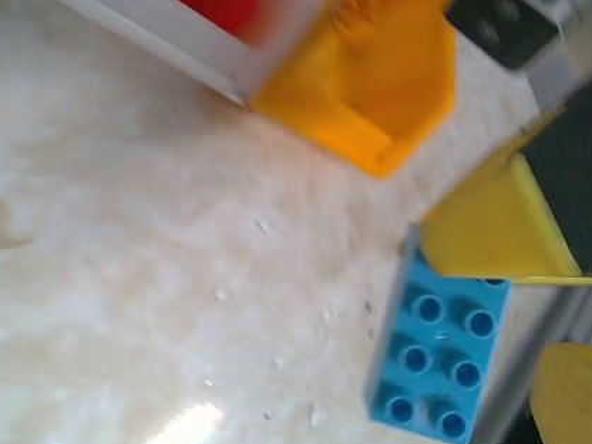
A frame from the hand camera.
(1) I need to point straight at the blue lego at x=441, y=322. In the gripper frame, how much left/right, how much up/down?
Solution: 0.06 m right, 0.05 m down.
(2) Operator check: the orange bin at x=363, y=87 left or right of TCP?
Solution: Right.
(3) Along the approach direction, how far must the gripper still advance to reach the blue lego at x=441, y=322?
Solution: 0.06 m.
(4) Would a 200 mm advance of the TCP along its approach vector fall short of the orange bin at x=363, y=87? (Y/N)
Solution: Y.
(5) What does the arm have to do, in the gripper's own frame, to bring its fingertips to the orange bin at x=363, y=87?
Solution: 0.08 m right, 0.06 m down, 0.32 m forward.
